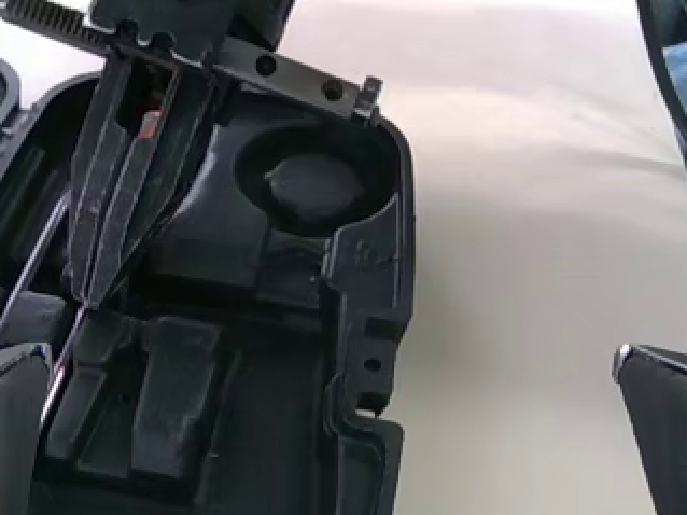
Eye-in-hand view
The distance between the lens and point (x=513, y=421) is 26.4 cm.
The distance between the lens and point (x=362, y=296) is 26.1 cm.
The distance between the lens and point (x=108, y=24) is 21.7 cm.
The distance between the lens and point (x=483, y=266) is 31.2 cm.
